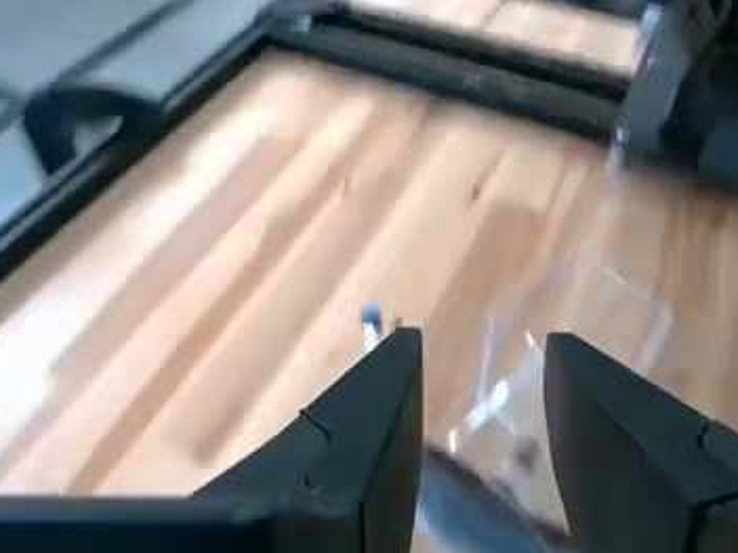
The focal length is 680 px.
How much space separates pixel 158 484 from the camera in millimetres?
346

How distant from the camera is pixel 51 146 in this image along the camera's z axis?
512 mm

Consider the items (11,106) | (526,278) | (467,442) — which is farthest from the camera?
(11,106)

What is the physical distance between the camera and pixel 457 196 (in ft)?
1.538

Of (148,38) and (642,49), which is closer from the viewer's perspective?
(642,49)

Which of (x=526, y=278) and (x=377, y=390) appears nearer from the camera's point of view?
(x=377, y=390)

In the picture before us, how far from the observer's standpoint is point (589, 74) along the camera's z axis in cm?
52.3

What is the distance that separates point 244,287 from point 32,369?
4.80 inches

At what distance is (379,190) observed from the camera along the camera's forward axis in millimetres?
477

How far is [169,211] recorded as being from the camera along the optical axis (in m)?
0.472

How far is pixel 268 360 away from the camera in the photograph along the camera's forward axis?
390 mm

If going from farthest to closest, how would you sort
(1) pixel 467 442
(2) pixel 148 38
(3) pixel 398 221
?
(2) pixel 148 38 > (3) pixel 398 221 > (1) pixel 467 442

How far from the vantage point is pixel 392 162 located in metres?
0.495

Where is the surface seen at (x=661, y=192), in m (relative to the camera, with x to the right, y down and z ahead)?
(0.208, -0.060, 0.463)

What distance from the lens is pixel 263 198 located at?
0.477 m

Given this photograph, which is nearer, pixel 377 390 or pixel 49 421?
pixel 377 390

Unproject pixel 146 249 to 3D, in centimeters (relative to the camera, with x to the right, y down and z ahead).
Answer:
(-14.1, -1.8, 45.0)

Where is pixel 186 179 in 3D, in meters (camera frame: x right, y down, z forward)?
(-0.128, -0.069, 0.492)

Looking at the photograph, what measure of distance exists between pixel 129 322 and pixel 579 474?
36.5 cm

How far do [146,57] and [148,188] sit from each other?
1.918 metres

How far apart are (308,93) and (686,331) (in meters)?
0.343

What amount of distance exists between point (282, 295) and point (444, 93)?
0.752 ft

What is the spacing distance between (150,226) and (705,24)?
15.02 inches
